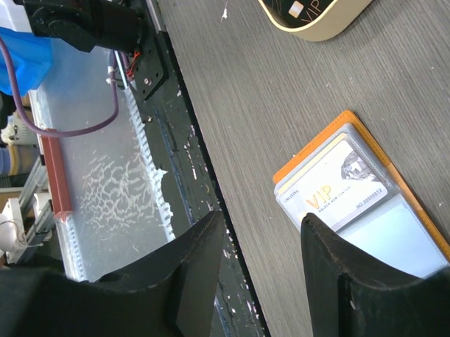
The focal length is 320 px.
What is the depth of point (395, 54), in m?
0.244
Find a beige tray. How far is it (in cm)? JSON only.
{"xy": [336, 23], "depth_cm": 25.2}
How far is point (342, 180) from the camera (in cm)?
25.7
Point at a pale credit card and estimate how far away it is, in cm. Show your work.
Position in the image: (336, 190)
Edges: (308, 164), (351, 219)
Apparent size = sqrt((351 - 308)^2 + (219 - 164)^2) = 70 px
True size ≈ 5.9 cm
Distance from the camera = focal length * true size / apparent size = 320 * 5.9 / 70 = 27.0 cm
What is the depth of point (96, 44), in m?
0.416
